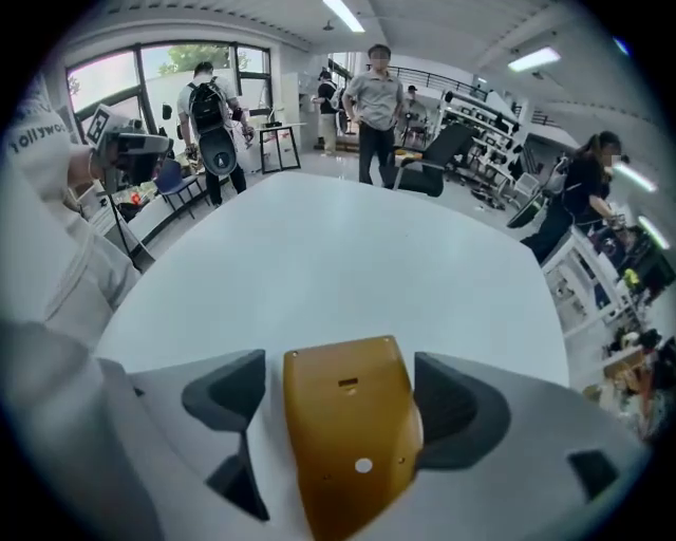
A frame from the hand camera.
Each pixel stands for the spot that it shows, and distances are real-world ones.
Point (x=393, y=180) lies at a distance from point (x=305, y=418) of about 1423 millimeters.
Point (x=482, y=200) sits 2166 millimeters from the camera.
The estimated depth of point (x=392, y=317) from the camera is 131 millimeters.
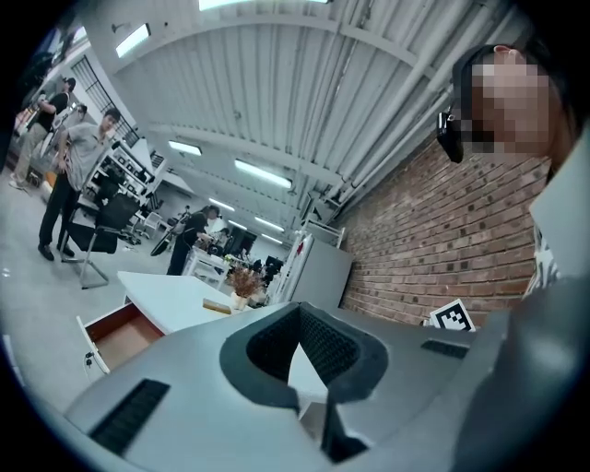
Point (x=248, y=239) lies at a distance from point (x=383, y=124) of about 4716 millimeters.
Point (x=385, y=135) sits 1319 millimeters from the camera.
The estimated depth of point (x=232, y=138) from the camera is 2208 millimeters.
